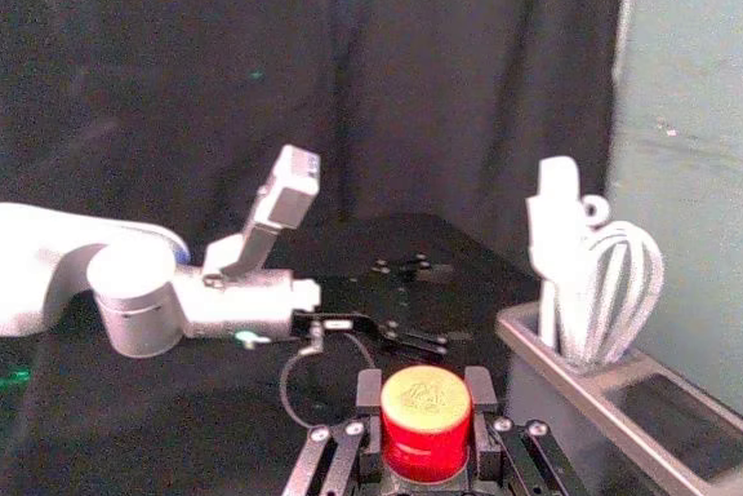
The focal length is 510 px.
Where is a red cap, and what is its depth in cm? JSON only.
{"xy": [425, 399], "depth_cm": 13.7}
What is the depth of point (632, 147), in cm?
90.4
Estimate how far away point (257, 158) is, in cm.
79.8
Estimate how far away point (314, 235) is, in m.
0.862
